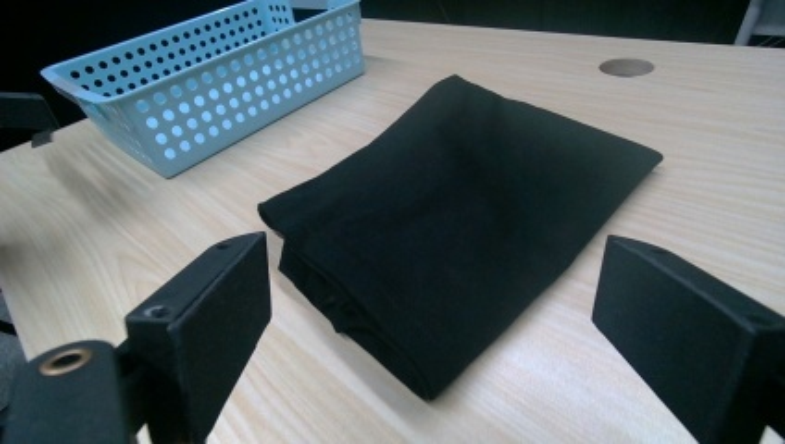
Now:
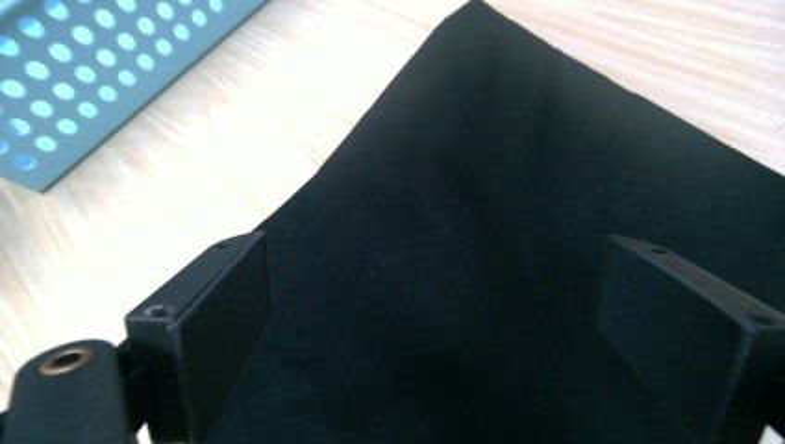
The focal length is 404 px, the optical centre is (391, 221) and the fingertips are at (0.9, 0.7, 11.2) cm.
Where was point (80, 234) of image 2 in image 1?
[198, 195]
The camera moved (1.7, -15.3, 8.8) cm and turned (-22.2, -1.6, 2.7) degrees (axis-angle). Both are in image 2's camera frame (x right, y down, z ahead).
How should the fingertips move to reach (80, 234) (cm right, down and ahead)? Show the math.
In image 1: (198, 195)
Lens distortion: small
With the camera's turn undone = (198, 195) rotated by (22.2, 1.6, -2.7) degrees = (188, 37)
Parallax in y = 37 - 234 = -197 px
Pixels from centre = 37 - 221 = -184 px
Depth = (focal length * move down - pixels from centre * move ahead) / parallax = (404 * (-15.3) - (-184) * 8.8) / (-197) = (-6181.2 - (-1619.2)) / (-197) = -4562 / (-197) = 23.2 cm
Right of the camera ≈ -18.1 cm
Down from the camera ≈ 0.7 cm
From the fingertips = (right, down, depth) - fingertips = (-18.1, 0.7, 23.2) - (0.9, 0.7, 11.2) = (-19.0, 0.0, 12.0) cm
Would the fingertips close on that exact spot? no
